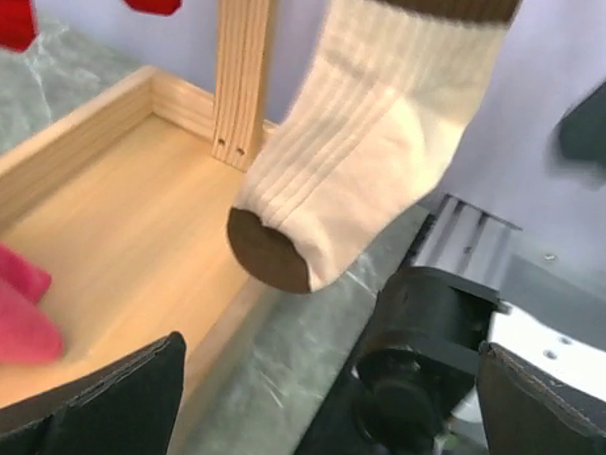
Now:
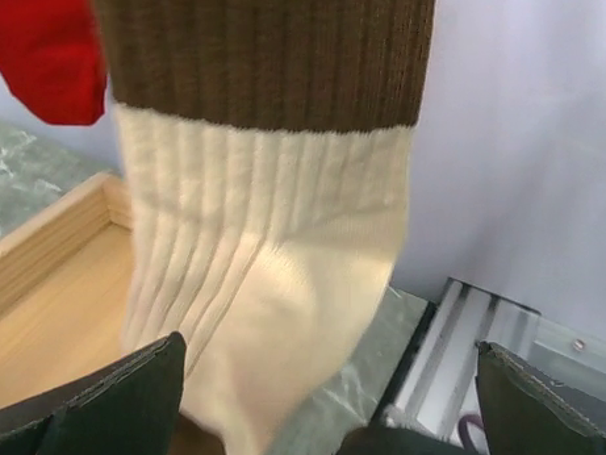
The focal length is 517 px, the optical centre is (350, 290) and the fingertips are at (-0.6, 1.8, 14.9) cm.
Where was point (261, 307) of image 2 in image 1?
[384, 143]
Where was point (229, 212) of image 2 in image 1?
[383, 72]
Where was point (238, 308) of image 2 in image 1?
[365, 144]
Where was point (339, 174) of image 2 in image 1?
[455, 54]
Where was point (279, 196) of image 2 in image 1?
[417, 64]
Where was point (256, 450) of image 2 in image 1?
[336, 269]
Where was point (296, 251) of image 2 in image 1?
[415, 106]
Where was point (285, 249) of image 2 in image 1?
[410, 103]
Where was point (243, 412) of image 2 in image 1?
[336, 235]
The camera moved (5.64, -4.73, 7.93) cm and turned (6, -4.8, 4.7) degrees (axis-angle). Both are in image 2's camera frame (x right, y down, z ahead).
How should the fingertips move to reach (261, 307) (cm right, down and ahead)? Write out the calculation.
In image 1: (384, 143)
Lens distortion: small
With the camera's turn undone = (384, 143) rotated by (-6, 4.8, -4.7) degrees = (417, 195)
Shift in x = 417 - 261 = 156 px
Pixels from centre = 417 - 350 = 67 px
Depth = (focal length * move right - pixels from centre * move ahead) / shift = (517 * 5.64 - 67 * 7.93) / 156 = (2915.88 - 531.31) / 156 = 2384.57 / 156 = 15.3 cm
Right of the camera = (x - centre x) * depth / focal length = (261 - 350) * 15.3 / 517 = -2.6 cm
Down from the camera = (y - centre y) * depth / focal length = (307 - 290) * 15.3 / 517 = 0.5 cm
Offset = (right, down, depth) - fingertips = (-2.6, 0.5, 15.3) - (-0.6, 1.8, 14.9) = (-2.0, -1.3, 0.4) cm
Would closing now pinch that exact spot? maybe
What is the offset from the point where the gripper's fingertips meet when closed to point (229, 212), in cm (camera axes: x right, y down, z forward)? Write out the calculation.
In image 1: (383, 72)
Lens distortion: small
With the camera's turn undone = (383, 72) rotated by (-6, 4.8, -4.7) degrees = (409, 128)
Shift in x = 409 - 229 = 180 px
Pixels from centre = 409 - 350 = 59 px
Depth = (focal length * move right - pixels from centre * move ahead) / shift = (517 * 5.64 - 59 * 7.93) / 180 = (2915.88 - 467.87) / 180 = 2448.01 / 180 = 13.6 cm
Right of the camera = (x - centre x) * depth / focal length = (229 - 350) * 13.6 / 517 = -3.2 cm
Down from the camera = (y - centre y) * depth / focal length = (212 - 290) * 13.6 / 517 = -2.1 cm
Offset = (right, down, depth) - fingertips = (-3.2, -2.1, 13.6) - (-0.6, 1.8, 14.9) = (-2.6, -3.9, -1.3) cm
Would closing now pinch that exact spot? no
